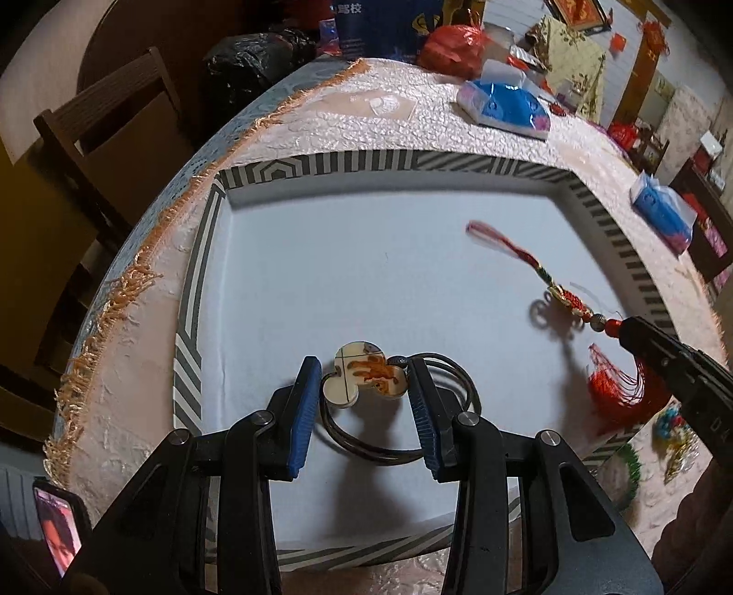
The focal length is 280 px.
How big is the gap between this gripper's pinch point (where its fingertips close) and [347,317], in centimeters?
3.5

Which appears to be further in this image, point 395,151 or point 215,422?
point 395,151

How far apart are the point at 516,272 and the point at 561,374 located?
0.253ft

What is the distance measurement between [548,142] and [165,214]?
1.723ft

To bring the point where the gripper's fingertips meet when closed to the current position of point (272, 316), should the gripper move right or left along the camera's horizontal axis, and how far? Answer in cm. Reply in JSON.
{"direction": "left", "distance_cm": 5.0}

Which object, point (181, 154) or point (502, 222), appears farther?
point (181, 154)

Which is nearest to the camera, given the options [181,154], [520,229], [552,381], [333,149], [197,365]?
[197,365]

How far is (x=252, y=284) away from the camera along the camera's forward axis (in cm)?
16.1

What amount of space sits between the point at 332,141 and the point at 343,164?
9.7cm

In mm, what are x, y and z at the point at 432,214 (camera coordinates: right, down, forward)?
(52, -64, 199)

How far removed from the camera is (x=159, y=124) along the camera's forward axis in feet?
1.45

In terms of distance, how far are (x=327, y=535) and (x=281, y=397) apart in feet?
0.25

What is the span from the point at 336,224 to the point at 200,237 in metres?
0.09

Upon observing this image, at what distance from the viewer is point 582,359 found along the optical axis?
0.14m

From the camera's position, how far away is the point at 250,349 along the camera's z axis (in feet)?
0.46

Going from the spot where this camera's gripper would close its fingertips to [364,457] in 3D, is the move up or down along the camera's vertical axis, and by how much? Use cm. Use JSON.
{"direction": "down", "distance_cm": 3.8}

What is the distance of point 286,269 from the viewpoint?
0.551 ft

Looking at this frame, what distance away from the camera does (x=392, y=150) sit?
0.18m

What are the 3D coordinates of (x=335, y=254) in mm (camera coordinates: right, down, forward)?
(-17, -29, 175)

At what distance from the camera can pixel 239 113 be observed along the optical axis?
327mm

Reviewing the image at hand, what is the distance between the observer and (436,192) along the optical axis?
212 mm

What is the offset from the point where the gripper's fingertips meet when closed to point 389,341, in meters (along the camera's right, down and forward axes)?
(0.014, -0.013, 0.017)

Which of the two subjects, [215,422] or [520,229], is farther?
[520,229]

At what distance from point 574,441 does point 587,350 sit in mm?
65

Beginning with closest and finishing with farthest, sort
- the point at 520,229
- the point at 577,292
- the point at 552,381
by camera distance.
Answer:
the point at 552,381 → the point at 577,292 → the point at 520,229

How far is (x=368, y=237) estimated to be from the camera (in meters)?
0.18

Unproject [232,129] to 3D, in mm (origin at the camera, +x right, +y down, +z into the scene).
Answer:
(-169, -222, 290)
